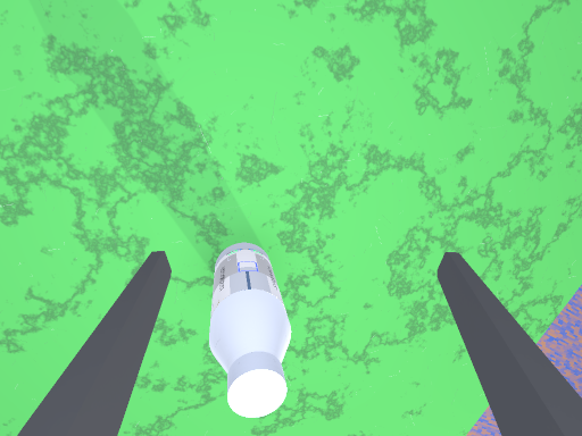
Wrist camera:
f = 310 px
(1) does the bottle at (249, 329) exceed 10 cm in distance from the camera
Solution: yes
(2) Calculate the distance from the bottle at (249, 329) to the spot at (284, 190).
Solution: About 13.9 cm apart.
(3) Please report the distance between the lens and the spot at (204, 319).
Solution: Looks like 30.4 cm.
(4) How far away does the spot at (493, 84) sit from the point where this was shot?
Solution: Roughly 29.5 cm.
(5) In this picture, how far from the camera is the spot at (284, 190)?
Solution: Its depth is about 28.4 cm.
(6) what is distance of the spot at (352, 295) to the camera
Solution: Somewhere near 33.0 cm.
